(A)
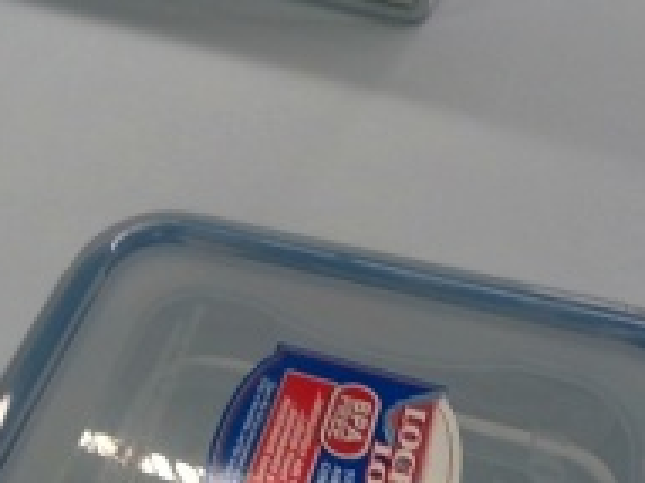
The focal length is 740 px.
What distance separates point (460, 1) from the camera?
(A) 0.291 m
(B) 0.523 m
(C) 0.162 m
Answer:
(A)
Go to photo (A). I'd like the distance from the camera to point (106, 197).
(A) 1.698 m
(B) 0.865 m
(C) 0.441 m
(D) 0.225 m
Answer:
(D)
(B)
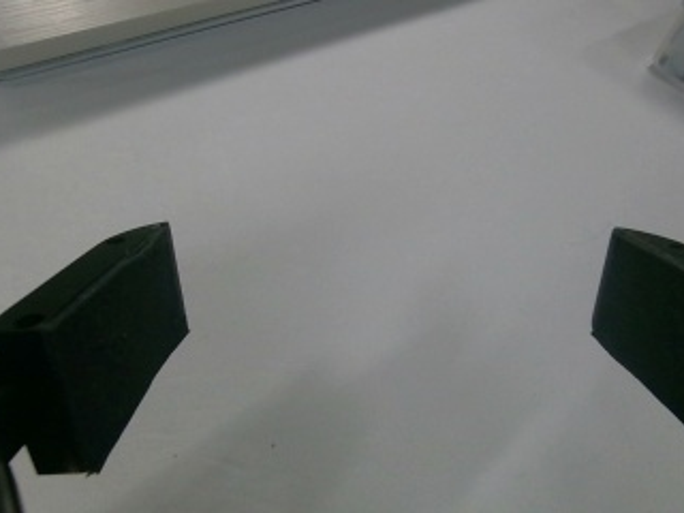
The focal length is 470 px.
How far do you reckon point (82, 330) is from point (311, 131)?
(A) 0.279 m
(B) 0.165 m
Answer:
(B)
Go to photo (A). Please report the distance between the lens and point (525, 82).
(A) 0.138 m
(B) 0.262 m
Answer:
(B)
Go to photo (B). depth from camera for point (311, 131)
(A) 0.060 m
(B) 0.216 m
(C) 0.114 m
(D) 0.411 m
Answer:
(B)
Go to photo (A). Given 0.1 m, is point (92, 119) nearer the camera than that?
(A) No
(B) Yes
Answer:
(A)
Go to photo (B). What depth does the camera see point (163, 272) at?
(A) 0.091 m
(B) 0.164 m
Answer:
(A)
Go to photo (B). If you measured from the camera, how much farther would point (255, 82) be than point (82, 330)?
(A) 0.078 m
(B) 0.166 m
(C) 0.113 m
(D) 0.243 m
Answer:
(B)
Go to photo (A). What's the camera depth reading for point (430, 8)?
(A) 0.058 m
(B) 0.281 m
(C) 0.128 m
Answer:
(B)
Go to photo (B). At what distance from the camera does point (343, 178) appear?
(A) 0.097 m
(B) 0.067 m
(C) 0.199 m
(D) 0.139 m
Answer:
(C)
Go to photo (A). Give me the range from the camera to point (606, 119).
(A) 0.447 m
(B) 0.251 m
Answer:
(B)
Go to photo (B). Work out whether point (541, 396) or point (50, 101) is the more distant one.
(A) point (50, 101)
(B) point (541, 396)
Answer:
(A)
